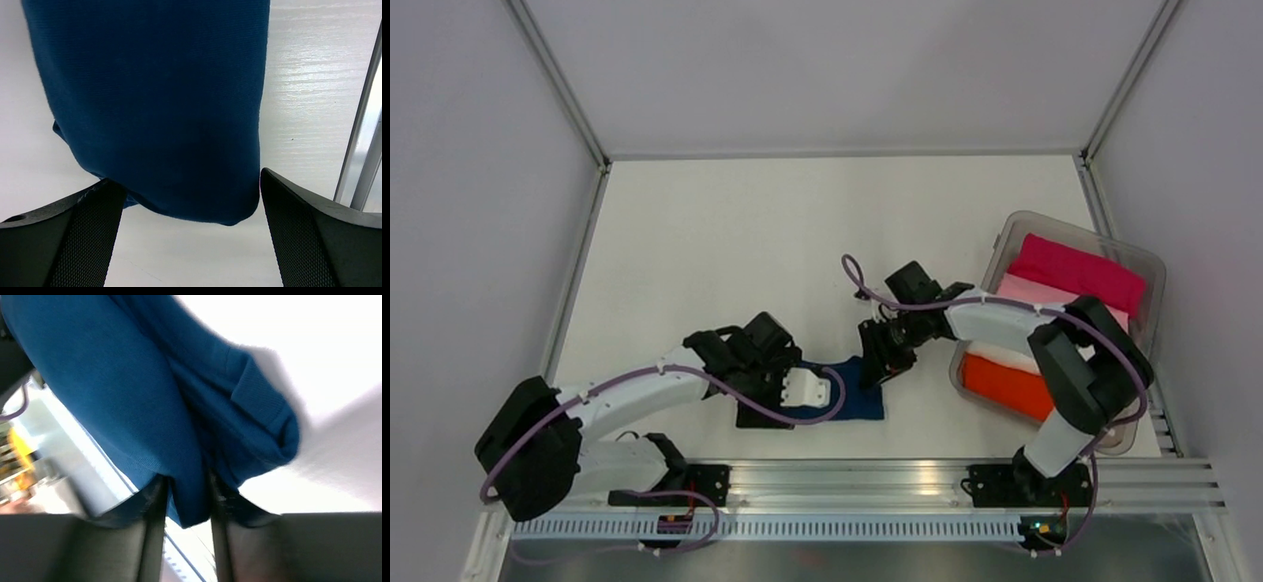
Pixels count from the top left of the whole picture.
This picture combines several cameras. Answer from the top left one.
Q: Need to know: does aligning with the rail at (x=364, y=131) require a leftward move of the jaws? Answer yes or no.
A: No.
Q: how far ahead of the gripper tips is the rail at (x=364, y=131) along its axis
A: 1.8 centimetres.
